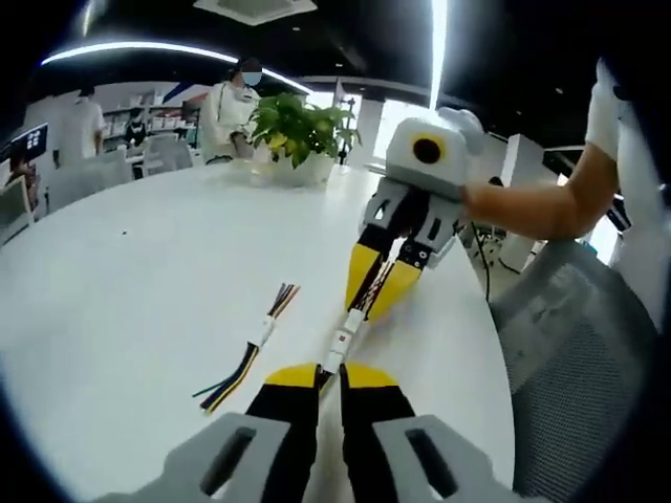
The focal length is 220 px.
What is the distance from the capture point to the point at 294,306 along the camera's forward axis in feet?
0.713

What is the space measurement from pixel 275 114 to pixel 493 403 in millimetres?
810

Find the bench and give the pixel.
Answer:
(126, 283)

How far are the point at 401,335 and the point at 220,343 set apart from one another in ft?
0.554

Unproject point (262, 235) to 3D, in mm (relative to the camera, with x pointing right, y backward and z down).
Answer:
(-114, -344, -41)

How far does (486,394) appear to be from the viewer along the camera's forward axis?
14.4 centimetres

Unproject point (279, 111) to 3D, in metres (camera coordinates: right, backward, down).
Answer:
(-0.171, -0.573, -0.472)

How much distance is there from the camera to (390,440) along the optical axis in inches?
1.74

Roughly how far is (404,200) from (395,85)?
5.240 m

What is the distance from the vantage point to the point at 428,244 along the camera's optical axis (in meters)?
0.159

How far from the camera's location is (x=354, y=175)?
1277 mm

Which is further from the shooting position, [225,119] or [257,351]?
[225,119]

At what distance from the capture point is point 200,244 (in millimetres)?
284

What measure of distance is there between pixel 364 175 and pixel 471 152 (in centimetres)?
129.4

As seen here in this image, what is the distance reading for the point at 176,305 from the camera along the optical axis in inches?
6.97

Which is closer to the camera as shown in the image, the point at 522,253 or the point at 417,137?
the point at 417,137

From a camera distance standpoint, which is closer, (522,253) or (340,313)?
(340,313)

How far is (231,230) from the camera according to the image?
34.0 centimetres
